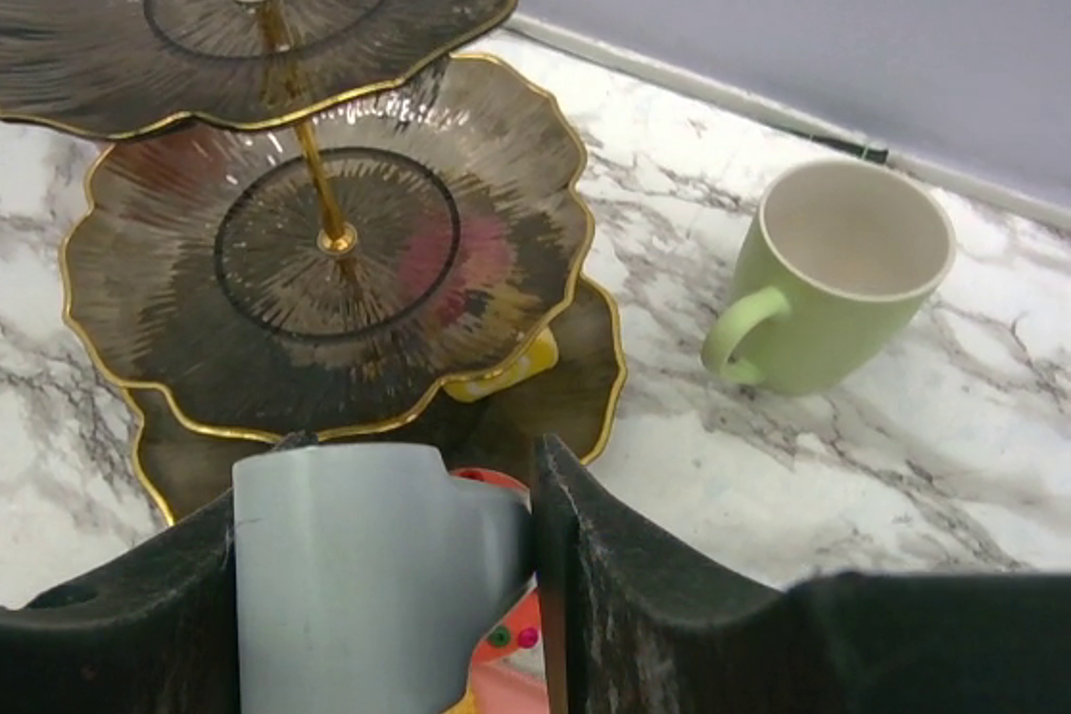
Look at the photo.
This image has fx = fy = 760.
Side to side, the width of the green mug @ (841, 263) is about 75mm.
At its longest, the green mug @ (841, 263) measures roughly 114mm.
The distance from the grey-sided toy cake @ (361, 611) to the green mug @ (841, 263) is 349mm.
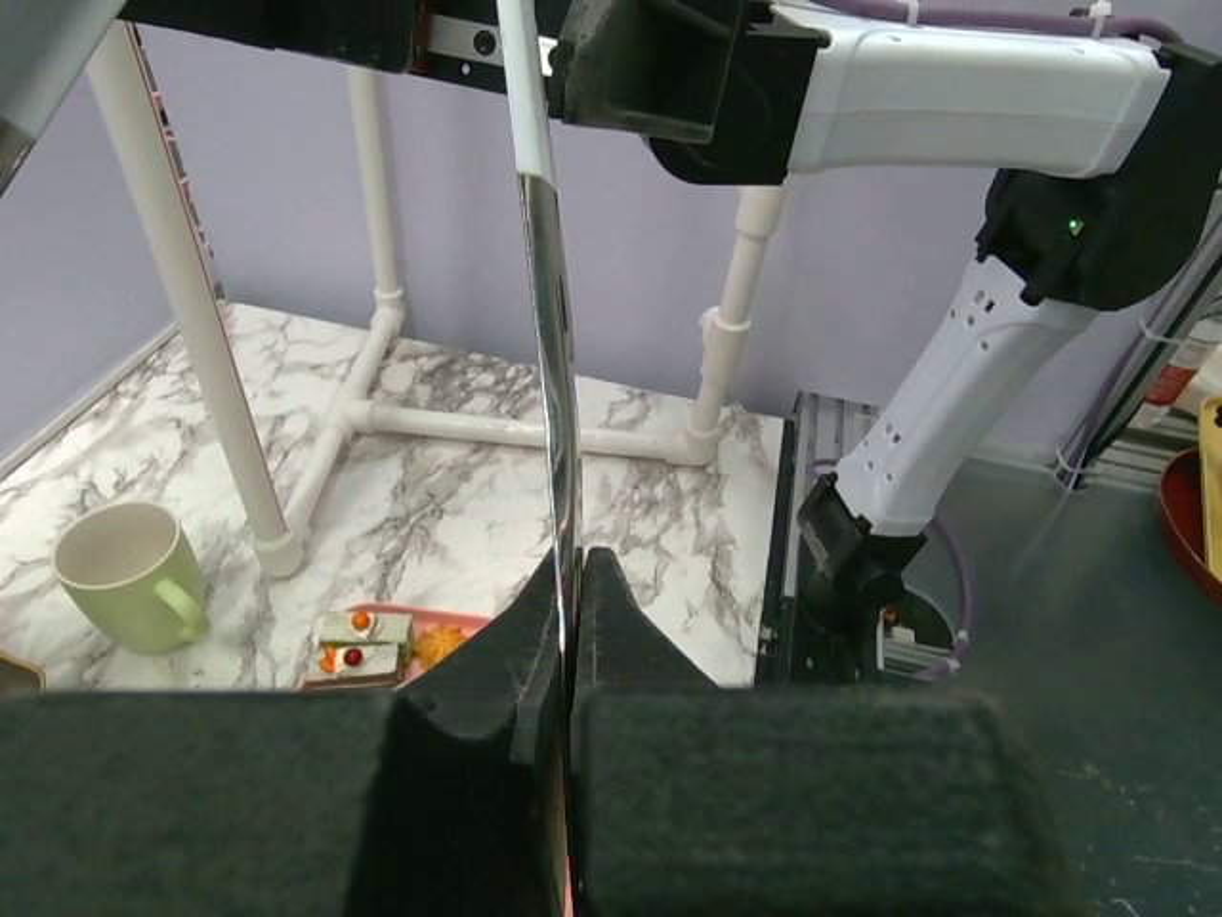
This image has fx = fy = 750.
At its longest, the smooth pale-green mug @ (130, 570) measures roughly 120mm.
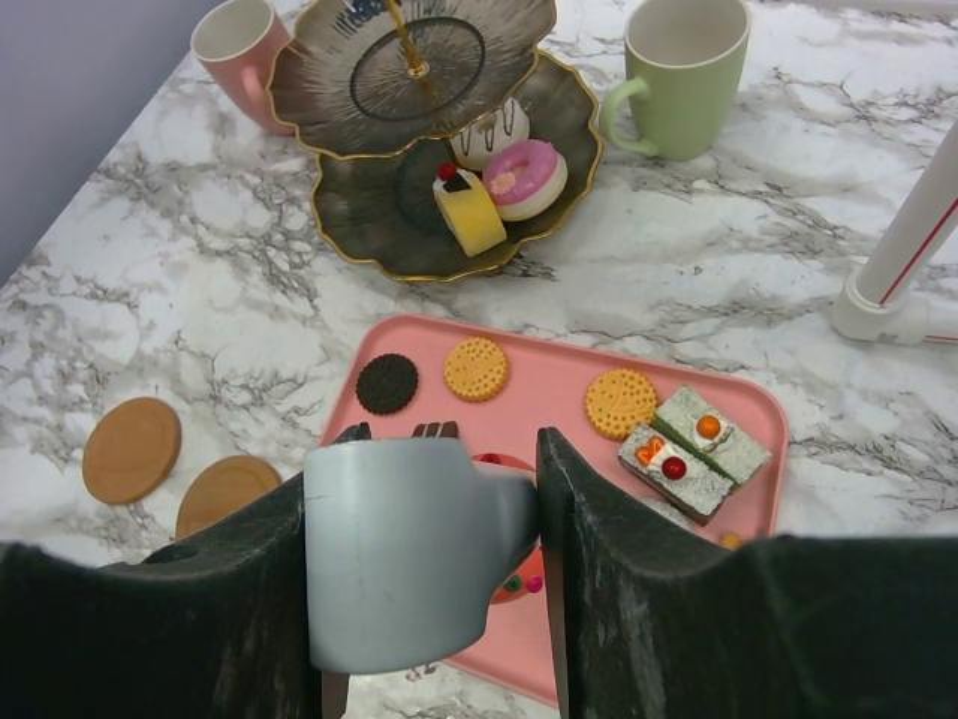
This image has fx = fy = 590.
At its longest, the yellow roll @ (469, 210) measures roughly 71mm.
